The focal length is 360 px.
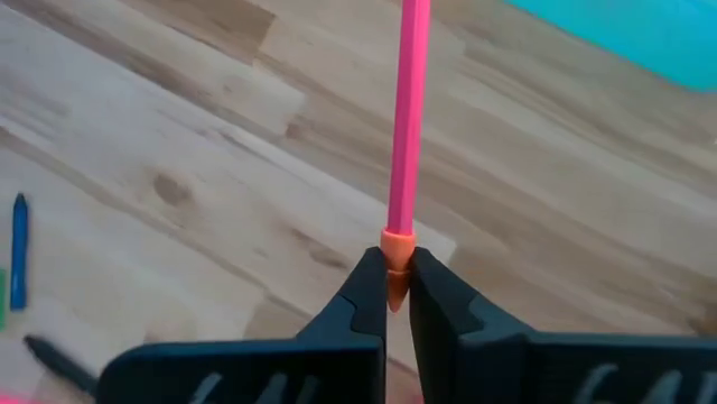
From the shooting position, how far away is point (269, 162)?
0.263 metres

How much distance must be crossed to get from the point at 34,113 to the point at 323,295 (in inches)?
10.83

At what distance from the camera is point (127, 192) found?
0.273m

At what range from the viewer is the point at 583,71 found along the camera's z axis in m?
0.244

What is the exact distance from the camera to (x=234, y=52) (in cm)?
27.4

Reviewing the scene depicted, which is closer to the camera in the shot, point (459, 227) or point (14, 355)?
point (459, 227)

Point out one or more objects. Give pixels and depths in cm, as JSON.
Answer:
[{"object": "pink pencil", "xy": [408, 112], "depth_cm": 9.3}]

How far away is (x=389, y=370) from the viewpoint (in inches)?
9.50

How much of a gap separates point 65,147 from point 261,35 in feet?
0.585

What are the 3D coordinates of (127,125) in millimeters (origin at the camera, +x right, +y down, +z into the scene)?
(-185, -60, 278)

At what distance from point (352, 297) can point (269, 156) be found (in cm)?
20.8

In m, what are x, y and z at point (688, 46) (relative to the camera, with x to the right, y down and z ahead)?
(0.210, -0.102, 0.234)

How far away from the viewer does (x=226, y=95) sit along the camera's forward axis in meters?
0.271

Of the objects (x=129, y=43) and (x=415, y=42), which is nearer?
(x=415, y=42)

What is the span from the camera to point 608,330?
22.8 cm

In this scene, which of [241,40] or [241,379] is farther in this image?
[241,40]

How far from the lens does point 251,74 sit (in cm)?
27.0

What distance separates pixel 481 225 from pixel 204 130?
0.693 feet
